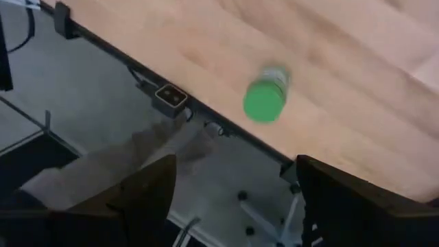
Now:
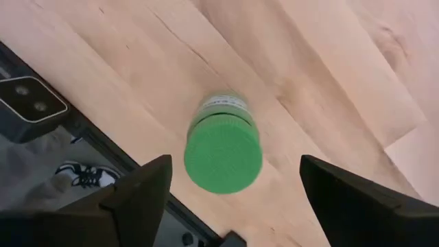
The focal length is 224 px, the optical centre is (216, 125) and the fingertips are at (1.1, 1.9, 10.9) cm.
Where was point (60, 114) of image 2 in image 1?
[184, 100]
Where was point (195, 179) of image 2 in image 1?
[249, 116]
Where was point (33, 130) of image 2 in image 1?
[176, 111]
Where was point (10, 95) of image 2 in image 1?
[163, 95]
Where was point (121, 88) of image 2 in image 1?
[210, 78]
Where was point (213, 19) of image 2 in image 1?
[251, 22]
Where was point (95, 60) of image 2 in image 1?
[194, 66]
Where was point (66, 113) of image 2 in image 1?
[187, 99]
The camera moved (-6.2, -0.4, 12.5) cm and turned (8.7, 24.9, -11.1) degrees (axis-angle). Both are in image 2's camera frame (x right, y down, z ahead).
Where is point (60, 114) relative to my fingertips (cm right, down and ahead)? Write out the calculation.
Same point in image 1: (184, 100)
Lens distortion: small, but the parallax is too slight for a reliable depth
Estimated depth ≈ 19.5 cm
Right of the camera ≈ -13.8 cm
Down from the camera ≈ -1.0 cm
Offset = (right, down, depth) − fingertips = (-13.8, -1.0, 19.5) − (1.1, 1.9, 10.9) = (-14.9, -2.9, 8.6) cm
Is that point where the fingertips would close? no
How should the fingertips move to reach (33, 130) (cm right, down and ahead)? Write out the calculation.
Same point in image 1: (176, 111)
Lens distortion: small, but the parallax is too slight for a reliable depth
Estimated depth ≈ 17.5 cm
Right of the camera ≈ -14.5 cm
Down from the camera ≈ 0.3 cm
Offset = (right, down, depth) − fingertips = (-14.5, 0.3, 17.5) − (1.1, 1.9, 10.9) = (-15.6, -1.6, 6.6) cm
Is that point where the fingertips would close? no
